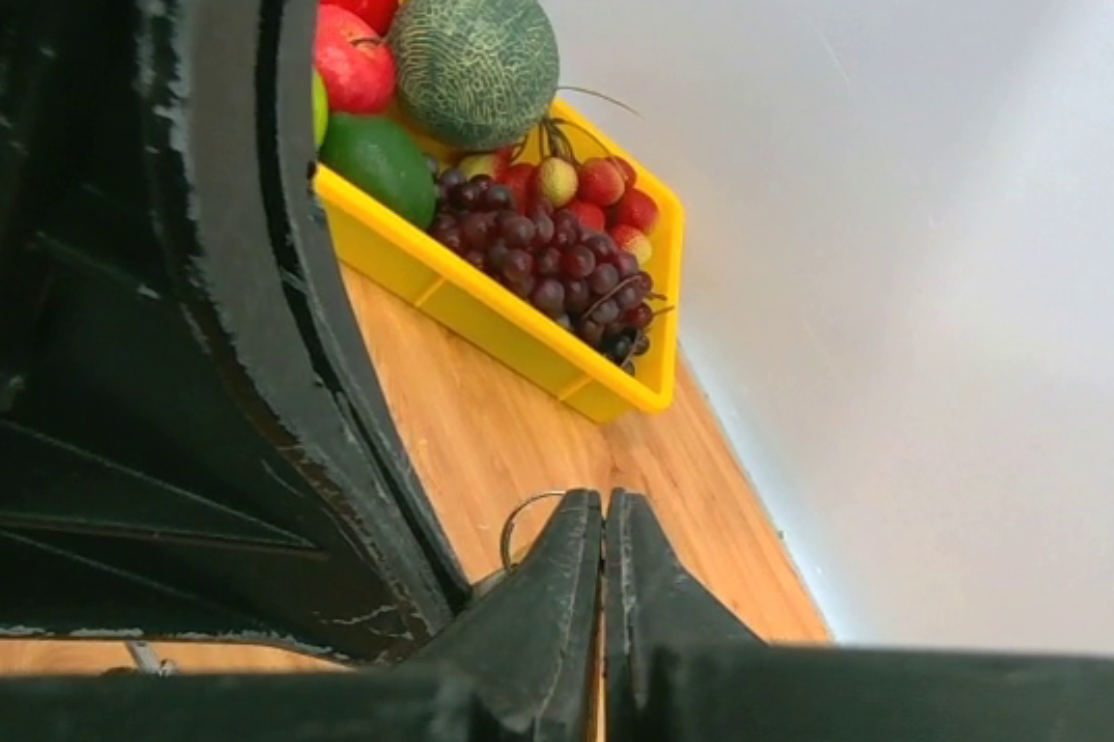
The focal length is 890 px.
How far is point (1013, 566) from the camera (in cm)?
68.7
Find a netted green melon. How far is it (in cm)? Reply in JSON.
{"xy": [471, 34], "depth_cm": 57.5}
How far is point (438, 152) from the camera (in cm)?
64.7
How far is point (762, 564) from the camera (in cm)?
74.0
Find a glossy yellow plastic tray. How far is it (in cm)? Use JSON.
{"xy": [386, 247], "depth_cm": 54.9}
